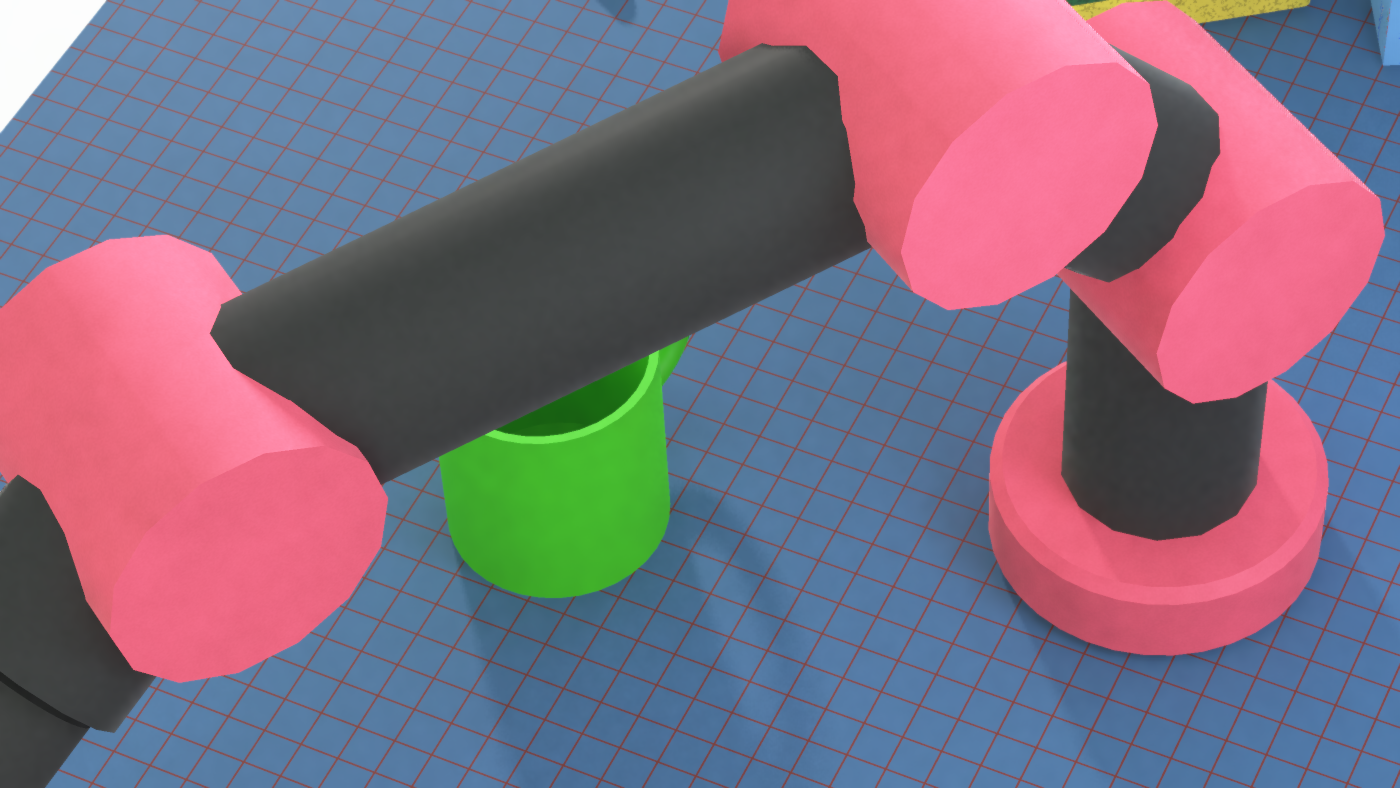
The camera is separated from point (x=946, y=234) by 1.05 m.
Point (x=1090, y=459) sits 1.25 m from the camera.
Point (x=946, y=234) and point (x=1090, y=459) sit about 0.22 m from each other.
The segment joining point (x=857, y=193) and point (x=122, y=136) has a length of 0.47 m.
